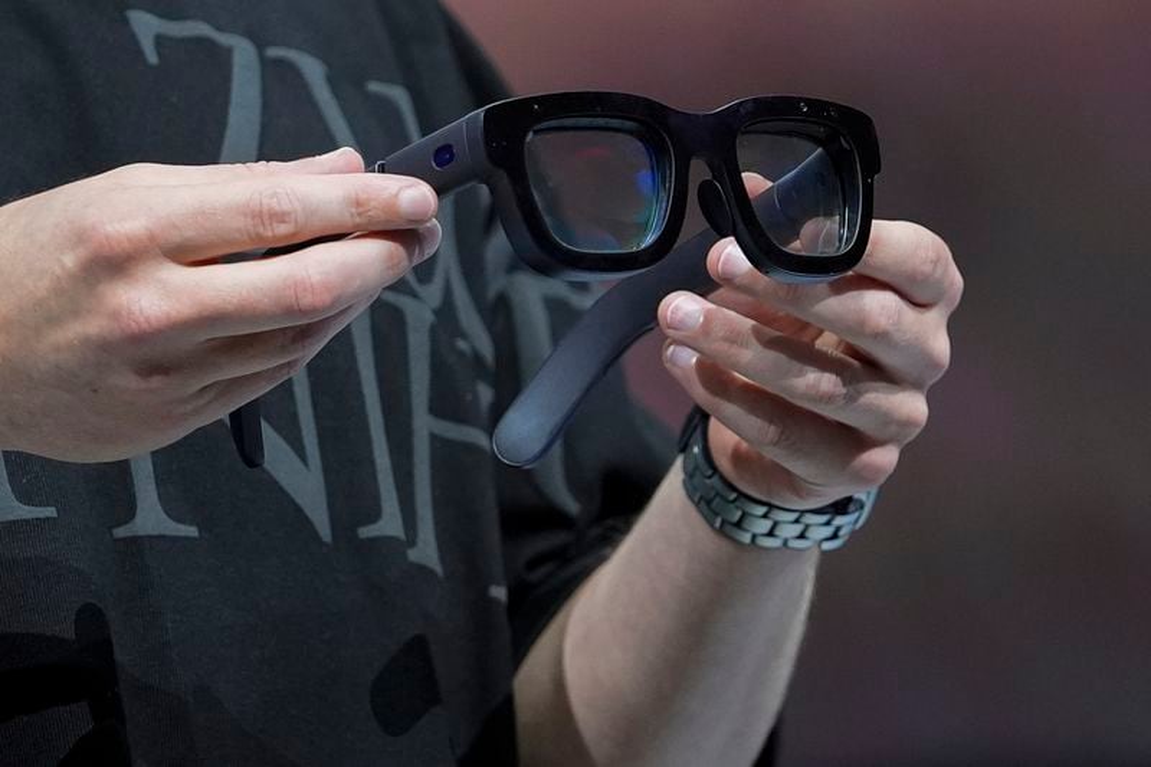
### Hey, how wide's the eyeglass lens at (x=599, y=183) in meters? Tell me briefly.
0.052 metres wide.

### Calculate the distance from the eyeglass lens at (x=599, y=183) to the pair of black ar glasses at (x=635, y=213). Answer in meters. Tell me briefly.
roughly 0.016 metres

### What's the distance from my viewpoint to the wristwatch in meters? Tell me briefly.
I'd say 0.782 metres.

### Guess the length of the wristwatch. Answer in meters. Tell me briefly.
I'd put the wristwatch at 0.070 metres.

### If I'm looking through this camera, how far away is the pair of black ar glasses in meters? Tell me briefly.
About 0.655 metres from the camera.

